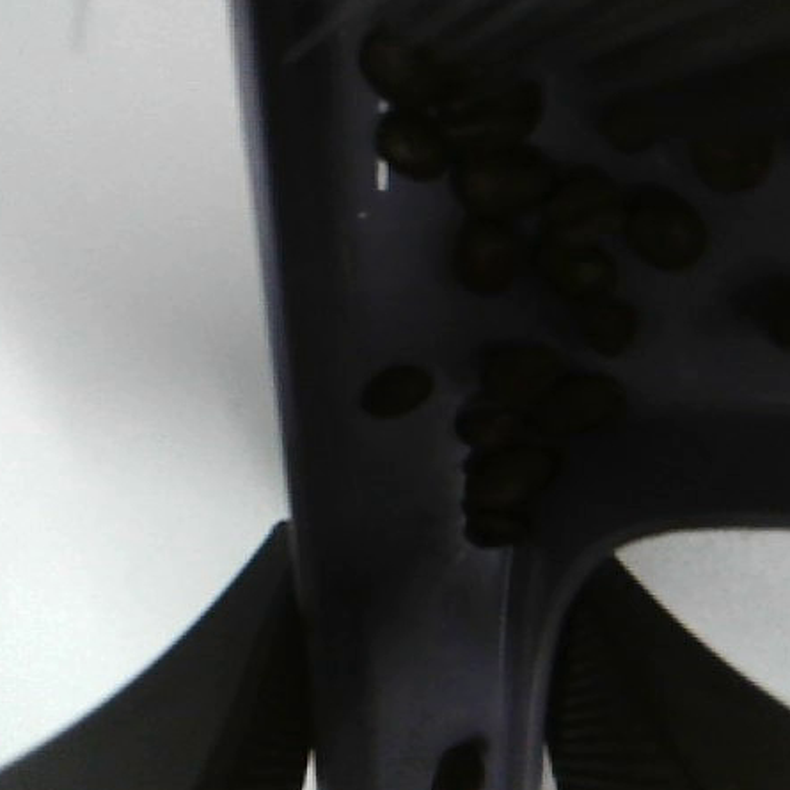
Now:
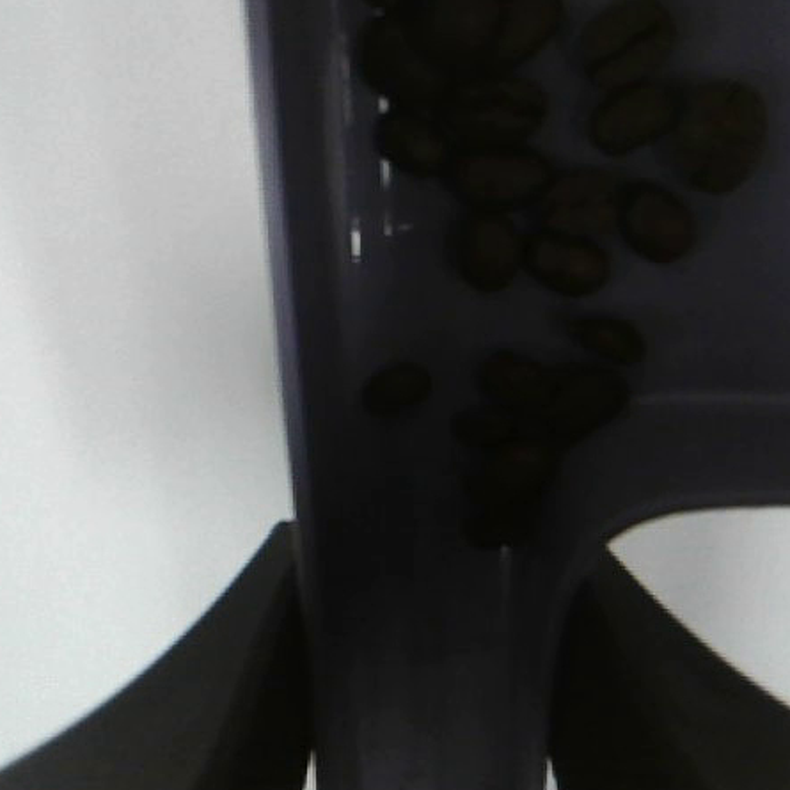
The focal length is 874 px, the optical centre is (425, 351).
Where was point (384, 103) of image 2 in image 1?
moved
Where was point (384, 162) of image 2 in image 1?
moved
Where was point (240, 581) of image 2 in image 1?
on the gripper
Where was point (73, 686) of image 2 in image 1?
hidden
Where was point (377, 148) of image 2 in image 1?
moved
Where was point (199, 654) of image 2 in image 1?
on the gripper
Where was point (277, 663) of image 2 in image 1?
on the gripper
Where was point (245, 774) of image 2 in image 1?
on the gripper
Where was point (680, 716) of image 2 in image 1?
on the gripper
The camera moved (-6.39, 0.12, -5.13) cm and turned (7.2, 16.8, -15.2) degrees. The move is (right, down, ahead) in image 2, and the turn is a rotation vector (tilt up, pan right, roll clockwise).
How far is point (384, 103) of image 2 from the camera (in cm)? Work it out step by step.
In image 1: it moved, so can't triangulate
Depth by eye ≈ 11.3 cm
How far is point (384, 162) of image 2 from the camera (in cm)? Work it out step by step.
In image 1: it moved, so can't triangulate
Depth by eye ≈ 11.5 cm
